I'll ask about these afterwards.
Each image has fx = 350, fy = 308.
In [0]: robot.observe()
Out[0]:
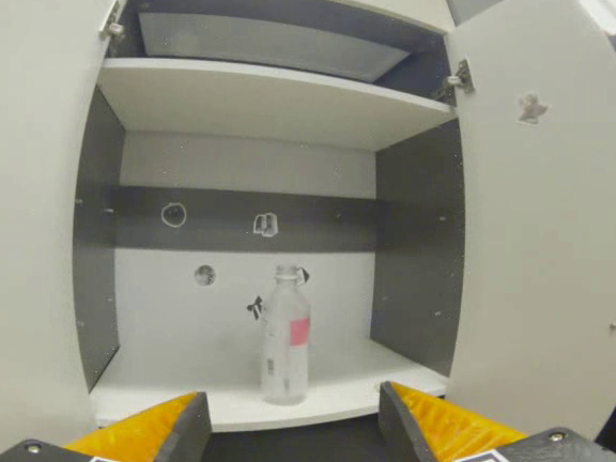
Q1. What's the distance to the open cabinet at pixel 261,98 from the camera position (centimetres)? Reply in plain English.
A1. Depth: 44.2 cm.

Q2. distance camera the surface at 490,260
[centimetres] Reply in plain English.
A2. Estimated at 40.2 cm.

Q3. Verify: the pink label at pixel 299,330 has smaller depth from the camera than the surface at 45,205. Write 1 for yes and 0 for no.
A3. 0

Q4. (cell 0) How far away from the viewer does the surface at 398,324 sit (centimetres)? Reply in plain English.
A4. 59.7 cm, roughly.

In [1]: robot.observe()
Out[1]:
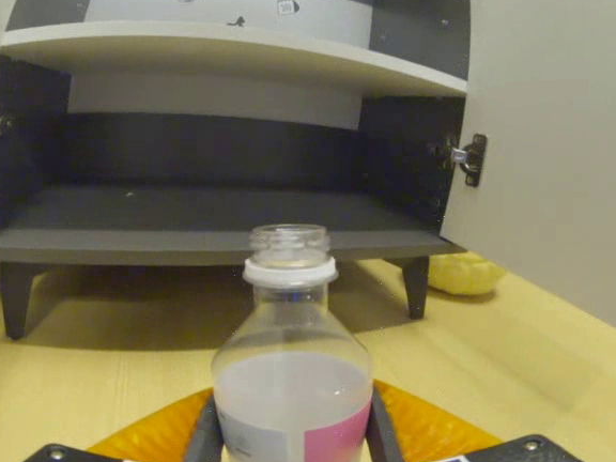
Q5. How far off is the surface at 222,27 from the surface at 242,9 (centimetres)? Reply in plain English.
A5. It comes to 31.8 cm.

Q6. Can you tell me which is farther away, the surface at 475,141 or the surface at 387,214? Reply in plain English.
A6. The surface at 387,214, by depth.

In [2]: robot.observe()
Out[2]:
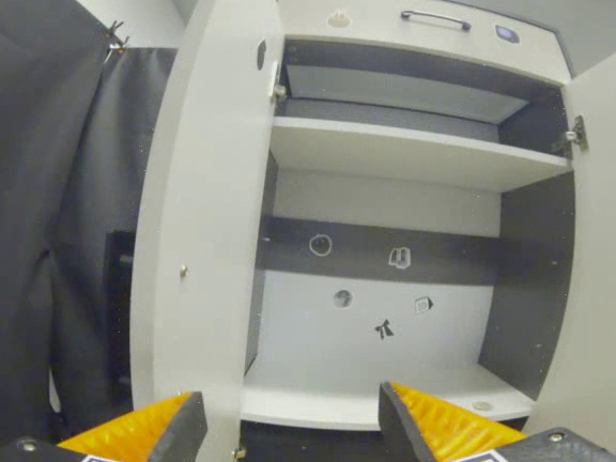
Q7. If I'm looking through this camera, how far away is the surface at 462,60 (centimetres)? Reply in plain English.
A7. Estimated at 44.7 cm.

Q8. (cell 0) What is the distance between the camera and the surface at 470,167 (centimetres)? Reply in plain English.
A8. I'd estimate 44.3 cm.

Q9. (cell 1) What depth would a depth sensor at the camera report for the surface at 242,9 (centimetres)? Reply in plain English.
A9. Looks like 44.9 cm.

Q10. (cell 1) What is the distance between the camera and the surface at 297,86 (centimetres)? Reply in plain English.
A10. I'd say 51.2 cm.

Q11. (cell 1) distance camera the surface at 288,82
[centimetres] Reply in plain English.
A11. I'd say 49.0 cm.

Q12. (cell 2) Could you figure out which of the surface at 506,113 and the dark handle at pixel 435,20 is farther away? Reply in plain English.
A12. The surface at 506,113 is the more distant one.

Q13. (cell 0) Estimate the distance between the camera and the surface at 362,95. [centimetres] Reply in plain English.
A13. Maybe 42.6 cm.

